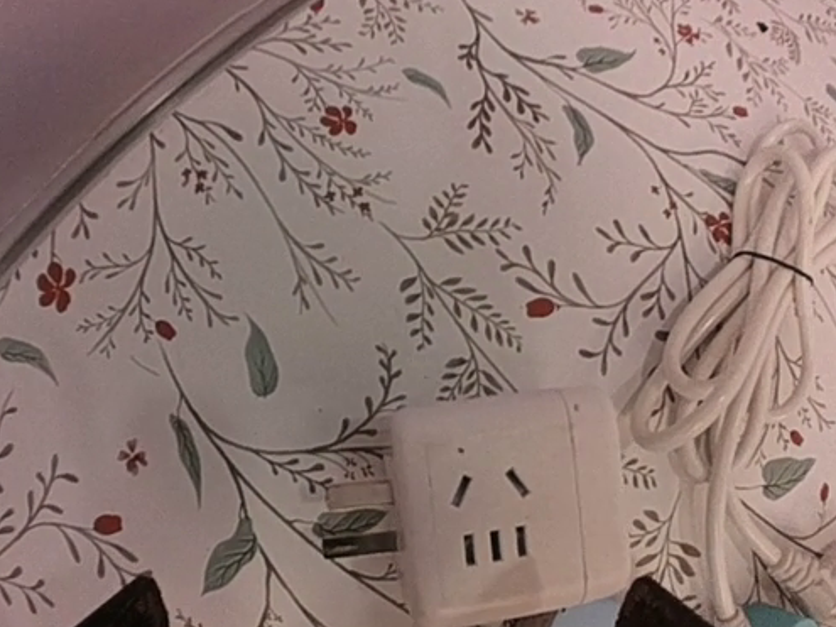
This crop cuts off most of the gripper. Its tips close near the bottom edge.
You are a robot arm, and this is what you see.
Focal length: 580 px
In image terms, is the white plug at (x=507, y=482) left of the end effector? No.
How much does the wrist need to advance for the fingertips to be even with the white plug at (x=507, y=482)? 4.1 centimetres.
